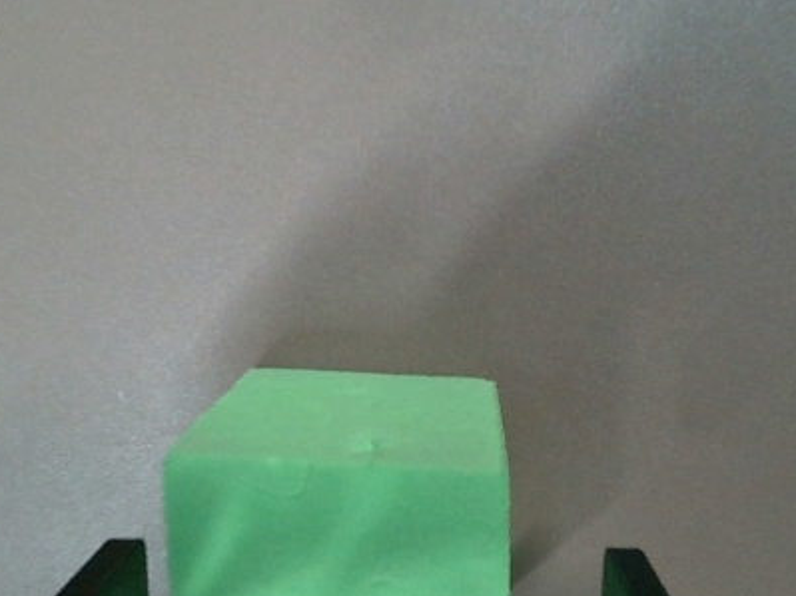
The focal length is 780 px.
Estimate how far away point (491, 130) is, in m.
0.180
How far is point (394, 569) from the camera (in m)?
0.133
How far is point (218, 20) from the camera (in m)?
0.179
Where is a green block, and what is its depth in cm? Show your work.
Location: (336, 499)
Edge pixels: (170, 566), (507, 566)
Size in the image = 507 − 170 = 337 px
Actual size ≈ 5.8 cm
Distance = focal length × actual size / size in the image = 780 × 5.8 / 337 = 13.4 cm
